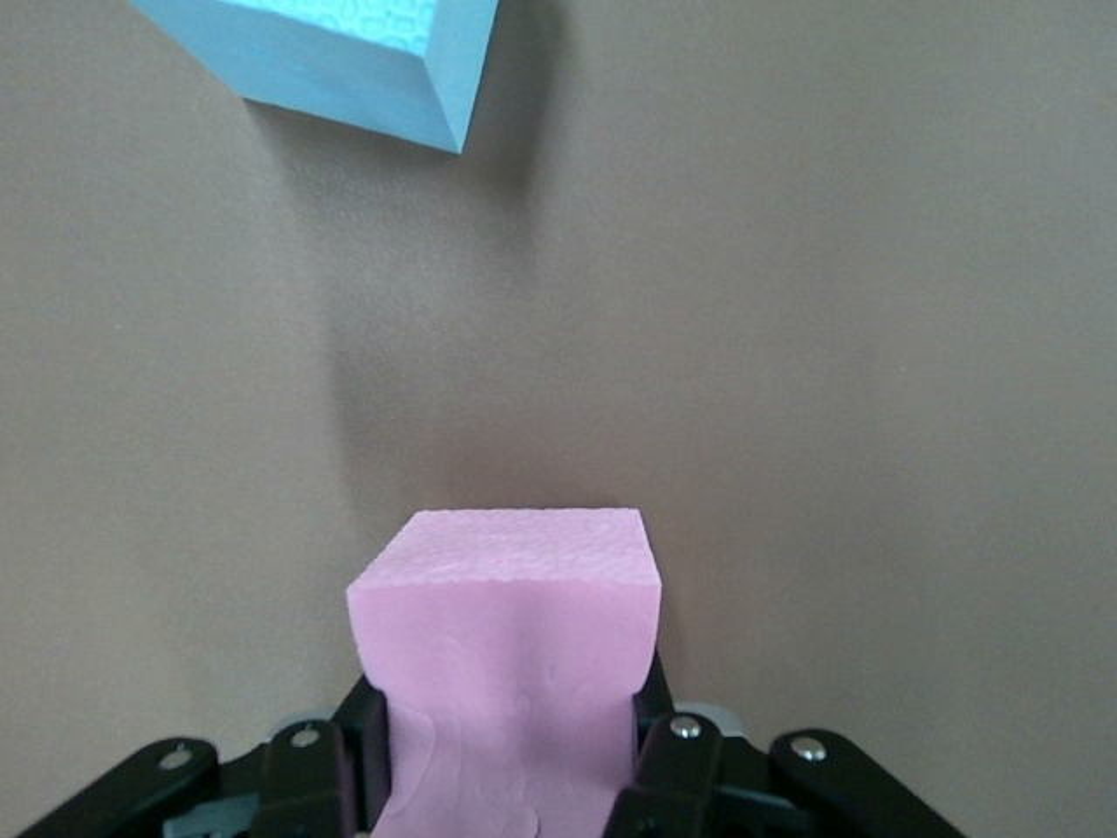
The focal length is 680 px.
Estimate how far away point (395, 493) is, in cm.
18.3
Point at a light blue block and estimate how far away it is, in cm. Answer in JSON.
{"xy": [377, 65], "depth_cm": 12.3}
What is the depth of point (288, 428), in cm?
18.0
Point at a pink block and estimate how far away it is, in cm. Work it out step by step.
Position in the image: (501, 620)
Edge pixels: (367, 673), (646, 673)
Span in pixels = 646 - 367 = 279 px
True span ≈ 5.2 cm
Depth = focal length * true span / span in pixels = 680 * 5.2 / 279 = 12.7 cm
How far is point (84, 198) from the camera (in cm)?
17.2
